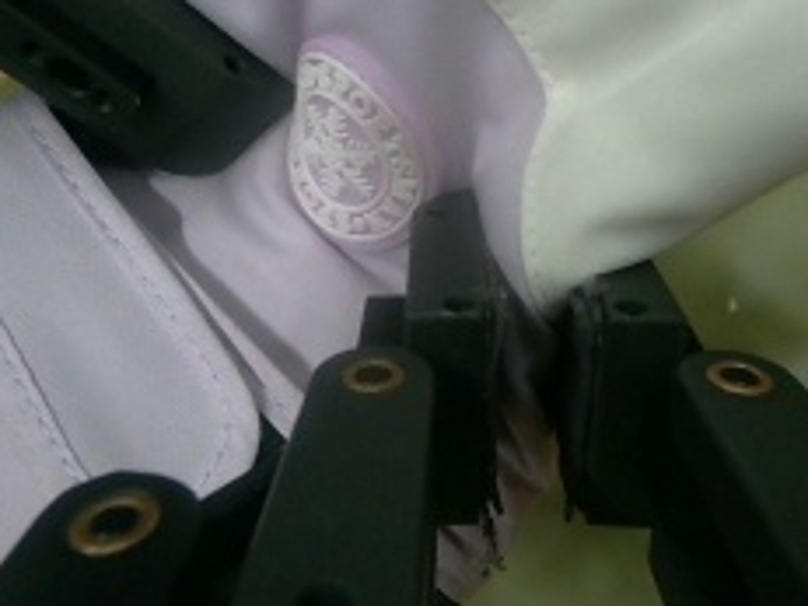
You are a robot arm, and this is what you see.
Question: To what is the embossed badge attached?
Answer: The pale lavender fabric

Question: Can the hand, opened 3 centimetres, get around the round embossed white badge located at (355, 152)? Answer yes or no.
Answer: yes

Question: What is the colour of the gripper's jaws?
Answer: Black

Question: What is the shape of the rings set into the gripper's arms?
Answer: Circular

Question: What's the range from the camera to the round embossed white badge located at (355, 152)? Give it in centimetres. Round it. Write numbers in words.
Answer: eleven centimetres

